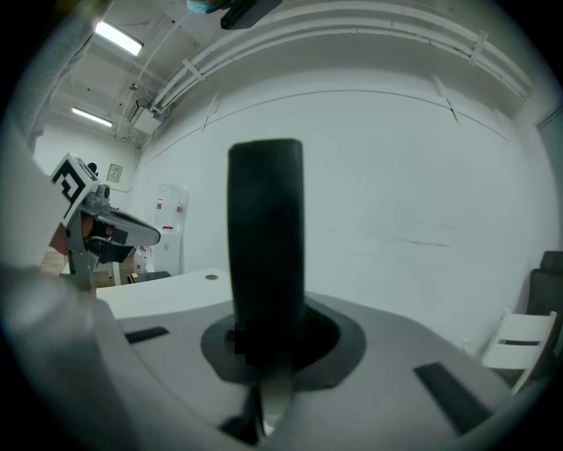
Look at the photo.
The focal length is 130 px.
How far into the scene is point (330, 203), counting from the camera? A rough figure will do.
72cm

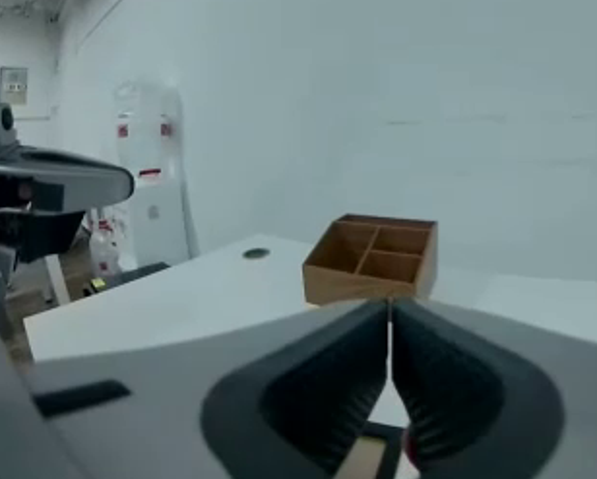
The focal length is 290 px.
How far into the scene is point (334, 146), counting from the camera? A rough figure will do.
87cm

